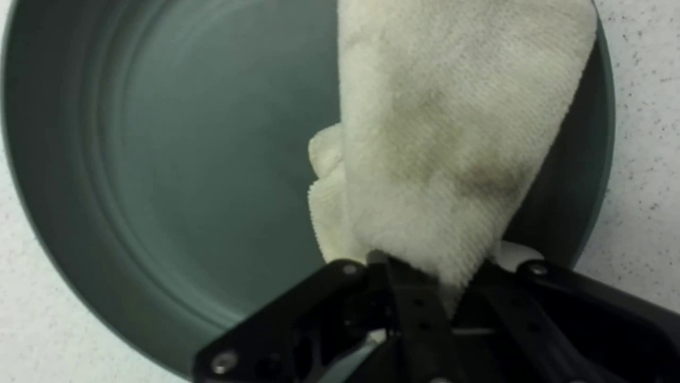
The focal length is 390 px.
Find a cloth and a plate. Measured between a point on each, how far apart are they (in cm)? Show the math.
Cloth: pixel (461, 68), depth ≈ 12.4 cm
Plate: pixel (171, 93), depth ≈ 18.9 cm
Difference across the image ≈ 12.1 cm
Depth difference = 18.9 - 12.4 = 6.5 cm
Distance = √(difference across the image² + depth difference²) = √(12.1² + 6.5²) = 13.7 cm
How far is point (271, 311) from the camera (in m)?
0.101
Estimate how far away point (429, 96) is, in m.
0.125
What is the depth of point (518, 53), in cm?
12.1
